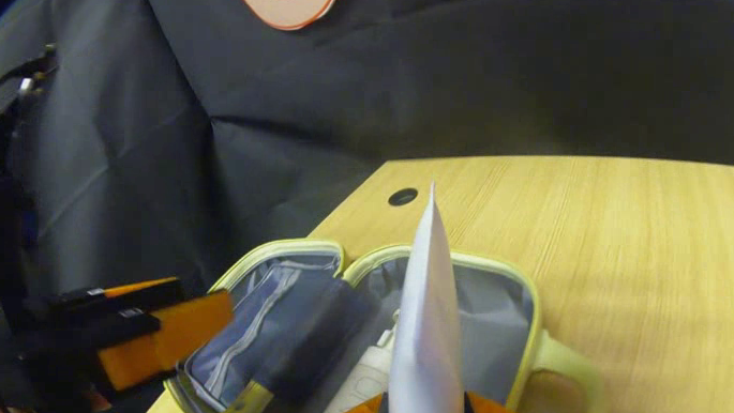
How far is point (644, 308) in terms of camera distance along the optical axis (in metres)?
0.242

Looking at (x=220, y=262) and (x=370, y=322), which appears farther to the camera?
(x=220, y=262)

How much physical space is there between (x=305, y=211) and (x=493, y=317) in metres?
0.606

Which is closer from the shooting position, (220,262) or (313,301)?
(313,301)

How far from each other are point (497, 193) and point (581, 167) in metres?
0.141

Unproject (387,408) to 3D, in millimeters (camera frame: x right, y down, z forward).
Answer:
(6, 88, 116)

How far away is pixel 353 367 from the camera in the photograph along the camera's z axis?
30.7 centimetres

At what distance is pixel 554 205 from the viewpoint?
42.5cm

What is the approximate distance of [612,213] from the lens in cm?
36.4

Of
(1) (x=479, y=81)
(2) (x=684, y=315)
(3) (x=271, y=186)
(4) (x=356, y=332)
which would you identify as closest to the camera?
(2) (x=684, y=315)

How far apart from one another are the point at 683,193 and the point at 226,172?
0.925m

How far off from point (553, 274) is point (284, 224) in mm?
671

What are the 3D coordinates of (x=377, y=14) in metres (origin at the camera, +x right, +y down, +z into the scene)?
(0.005, -0.344, 0.479)

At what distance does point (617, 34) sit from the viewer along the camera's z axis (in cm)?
31.6

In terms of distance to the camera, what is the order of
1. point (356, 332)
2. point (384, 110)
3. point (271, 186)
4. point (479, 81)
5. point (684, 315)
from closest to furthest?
point (684, 315), point (356, 332), point (479, 81), point (384, 110), point (271, 186)

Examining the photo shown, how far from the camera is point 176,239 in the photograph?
79.4 cm

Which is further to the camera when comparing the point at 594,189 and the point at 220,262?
the point at 220,262

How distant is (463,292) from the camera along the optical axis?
334mm

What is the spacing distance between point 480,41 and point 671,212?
360 millimetres

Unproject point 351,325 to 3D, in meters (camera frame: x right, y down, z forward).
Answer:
(-0.017, 0.137, 0.345)

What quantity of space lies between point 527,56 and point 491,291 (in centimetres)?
36.7

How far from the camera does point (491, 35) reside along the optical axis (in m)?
0.422

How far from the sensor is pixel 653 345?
8.18 inches
